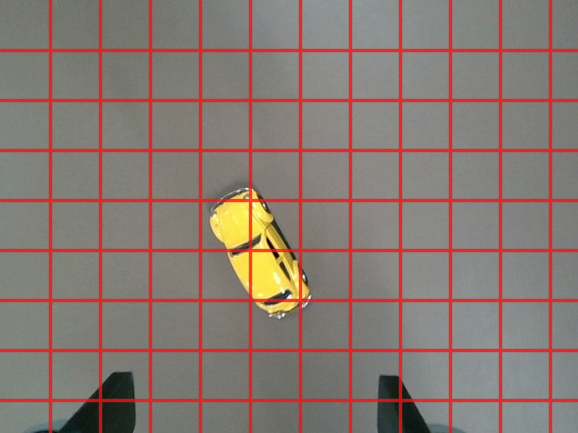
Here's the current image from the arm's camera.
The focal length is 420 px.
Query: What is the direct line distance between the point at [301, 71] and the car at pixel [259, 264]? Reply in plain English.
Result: I get 15.1 cm.
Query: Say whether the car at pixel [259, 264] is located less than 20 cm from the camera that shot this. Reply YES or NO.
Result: NO
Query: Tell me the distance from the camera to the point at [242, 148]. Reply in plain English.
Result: Estimated at 33.8 cm.
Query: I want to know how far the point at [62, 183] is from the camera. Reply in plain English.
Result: Roughly 36.4 cm.
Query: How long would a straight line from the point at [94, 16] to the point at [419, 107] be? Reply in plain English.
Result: Estimated: 26.4 cm.
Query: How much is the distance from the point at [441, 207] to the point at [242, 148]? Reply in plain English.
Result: Around 16.5 cm.
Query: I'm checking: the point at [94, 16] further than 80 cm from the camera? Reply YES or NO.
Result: NO
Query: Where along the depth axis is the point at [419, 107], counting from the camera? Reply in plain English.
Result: Looks like 31.5 cm.
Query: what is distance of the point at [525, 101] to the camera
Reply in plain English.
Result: Estimated at 30.4 cm.
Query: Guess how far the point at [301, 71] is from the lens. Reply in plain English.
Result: Looks like 32.0 cm.
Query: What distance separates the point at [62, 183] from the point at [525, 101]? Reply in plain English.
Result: Looks like 38.0 cm.
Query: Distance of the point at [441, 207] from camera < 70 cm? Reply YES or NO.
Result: YES
